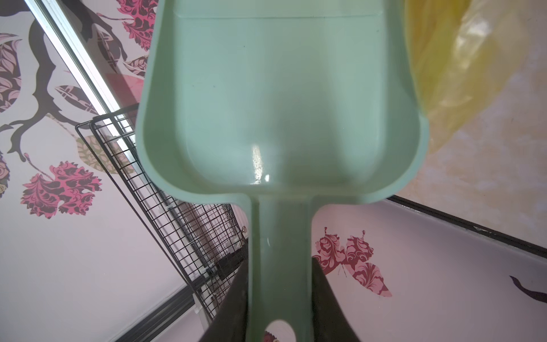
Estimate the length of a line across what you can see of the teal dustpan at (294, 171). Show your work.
Physical size ≈ 11.7 cm
Endpoints: (146, 171), (416, 171)
Size in the image = 416 - 146 = 270 px
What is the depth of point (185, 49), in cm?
13.1
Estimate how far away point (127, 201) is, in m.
0.34
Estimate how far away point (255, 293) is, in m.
0.07
